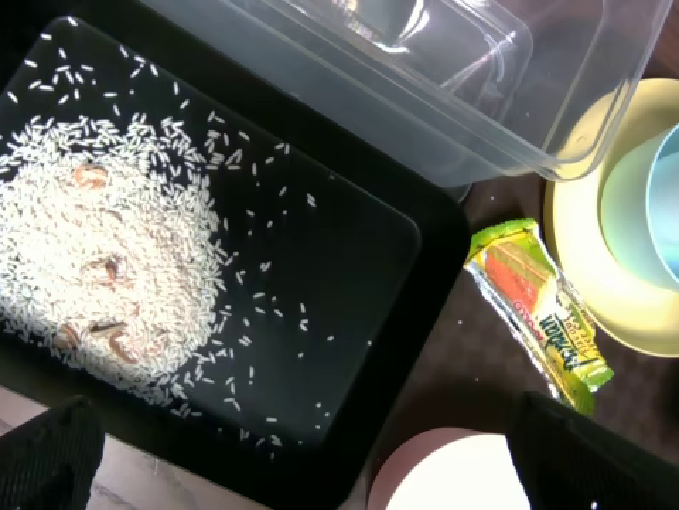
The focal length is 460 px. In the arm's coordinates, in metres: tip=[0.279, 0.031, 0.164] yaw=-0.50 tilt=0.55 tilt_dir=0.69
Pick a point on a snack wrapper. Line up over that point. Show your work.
Snack wrapper: pixel (528, 291)
Spot straight below the gripper: (231, 329)
Error right in the image ≈ 0.189 m
Error up in the image ≈ 0.023 m
Image right, in the arm's axes = (cos(yaw), sin(yaw)) = (cos(-0.50), sin(-0.50)) = (0.878, -0.479)
Image up, in the arm's axes = (-sin(yaw), cos(yaw)) = (0.479, 0.878)
Move = error right · image right + error up · image up = 0.189 · (0.878, -0.479) + 0.023 · (0.479, 0.878) = (0.177, -0.070) m
New position = tip + move = (0.279, 0.031) + (0.177, -0.070) = (0.456, -0.039) m
Distance to move = √(0.177² + (-0.070)²) = 0.190 m
Lined up before moving (within 0.02 m)? 0.190 ≥ 0.02, so no
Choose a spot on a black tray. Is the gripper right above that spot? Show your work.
Black tray: pixel (368, 252)
Spot straight below the gripper: (231, 329)
Error right in the image ≈ 0.081 m
Error up in the image ≈ 0.045 m
Image right, in the arm's axes = (cos(yaw), sin(yaw)) = (cos(-0.50), sin(-0.50)) = (0.878, -0.479)
Image up, in the arm's axes = (-sin(yaw), cos(yaw)) = (0.479, 0.878)
Move = error right · image right + error up · image up = 0.081 · (0.878, -0.479) + 0.045 · (0.479, 0.878) = (0.093, 0.001) m
New position = tip + move = (0.279, 0.031) + (0.093, 0.001) = (0.372, 0.032) m
Distance to move = √(0.093² + 0.001²) = 0.093 m
Lined up (within 0.02 m)? 0.093 ≥ 0.02, so no
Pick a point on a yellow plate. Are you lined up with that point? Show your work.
Yellow plate: pixel (662, 323)
Spot straight below the gripper: (231, 329)
Error right in the image ≈ 0.297 m
Error up in the image ≈ 0.001 m
Image right, in the arm's axes = (cos(yaw), sin(yaw)) = (cos(-0.50), sin(-0.50)) = (0.878, -0.479)
Image up, in the arm's axes = (-sin(yaw), cos(yaw)) = (0.479, 0.878)
Move = error right · image right + error up · image up = 0.297 · (0.878, -0.479) + 0.001 · (0.479, 0.878) = (0.261, -0.141) m
New position = tip + move = (0.279, 0.031) + (0.261, -0.141) = (0.540, -0.110) m
Distance to move = √(0.261² + (-0.141)²) = 0.297 m
Lined up (within 0.02 m)? 0.297 ≥ 0.02, so no
